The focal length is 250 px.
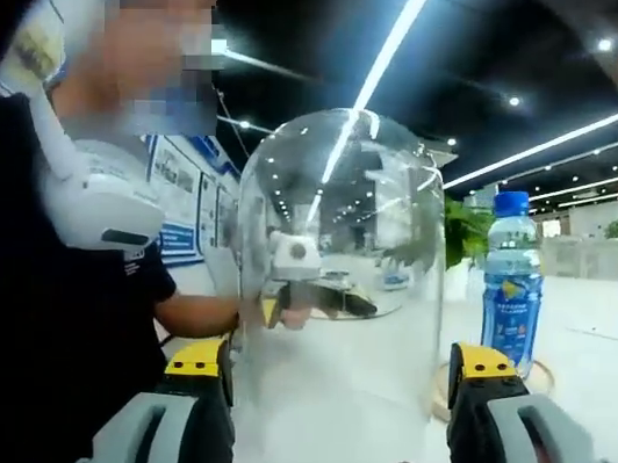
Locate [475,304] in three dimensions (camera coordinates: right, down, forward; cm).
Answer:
(45.9, 21.2, 55.2)

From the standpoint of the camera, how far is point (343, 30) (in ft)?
5.941

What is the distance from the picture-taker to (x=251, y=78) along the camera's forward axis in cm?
262.2

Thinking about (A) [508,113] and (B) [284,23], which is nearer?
(B) [284,23]

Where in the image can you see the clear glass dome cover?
(343, 208)

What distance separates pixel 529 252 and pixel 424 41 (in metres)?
2.686

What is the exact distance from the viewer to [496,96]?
6.904ft

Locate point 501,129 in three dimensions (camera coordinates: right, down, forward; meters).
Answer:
(2.848, -1.564, 2.631)

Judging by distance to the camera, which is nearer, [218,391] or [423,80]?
[218,391]

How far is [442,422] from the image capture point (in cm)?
15.2

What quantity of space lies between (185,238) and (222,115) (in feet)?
6.599

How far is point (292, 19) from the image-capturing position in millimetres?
1720

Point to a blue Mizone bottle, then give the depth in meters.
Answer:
(511,289), 0.162 meters

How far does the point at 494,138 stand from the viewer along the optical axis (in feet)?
9.517

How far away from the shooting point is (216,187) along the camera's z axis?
369.4cm

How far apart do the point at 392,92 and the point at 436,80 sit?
611 millimetres

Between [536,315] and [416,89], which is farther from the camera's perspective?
[416,89]

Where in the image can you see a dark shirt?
(64, 324)

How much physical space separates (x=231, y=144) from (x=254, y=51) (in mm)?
2149

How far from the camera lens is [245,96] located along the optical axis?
9.860 ft
